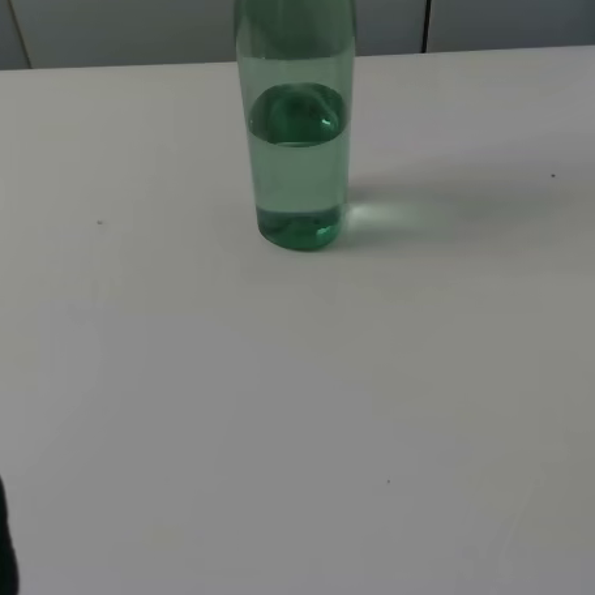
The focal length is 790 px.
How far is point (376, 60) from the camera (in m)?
0.697
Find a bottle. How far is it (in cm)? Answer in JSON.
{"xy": [295, 18], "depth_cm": 40.5}
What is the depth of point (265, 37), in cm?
41.3
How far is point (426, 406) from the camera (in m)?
0.442
